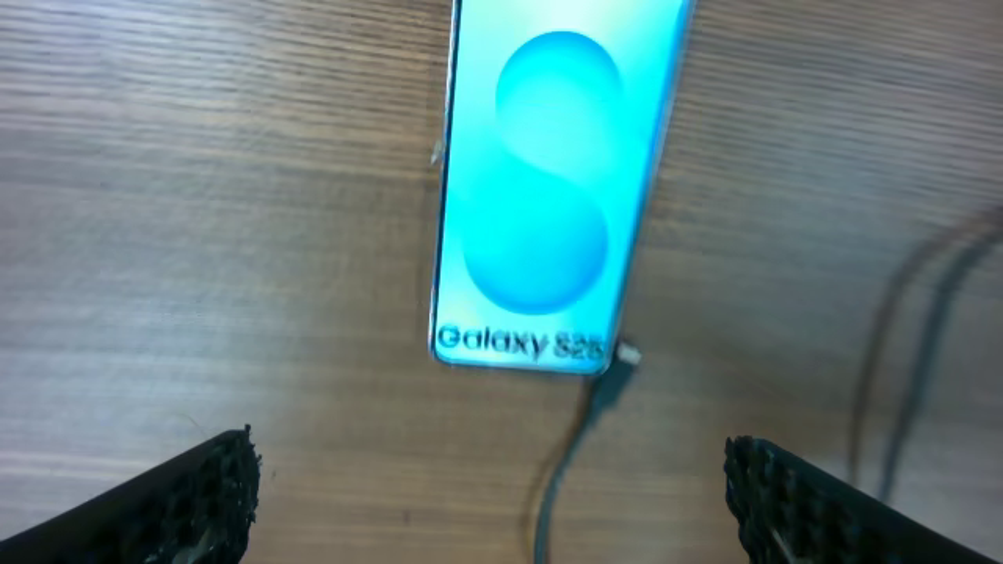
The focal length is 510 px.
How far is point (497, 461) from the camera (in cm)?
22.9
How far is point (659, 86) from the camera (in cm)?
16.0
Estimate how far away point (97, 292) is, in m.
0.185
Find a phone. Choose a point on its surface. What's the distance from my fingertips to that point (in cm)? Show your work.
Where the fingertips would meet: pixel (497, 463), depth ≈ 9.5 cm
Phone: pixel (561, 63), depth ≈ 15.6 cm
Ahead = object depth − fingertip depth = 15.6 − 9.5 = 6.1 cm
Right of the fingertips ≈ 1.9 cm
Down from the fingertips ≈ -10.2 cm
Distance = √(ahead² + right² + down²) = √(6.1² + 1.9² + (-10.2)²) = 12.0 cm
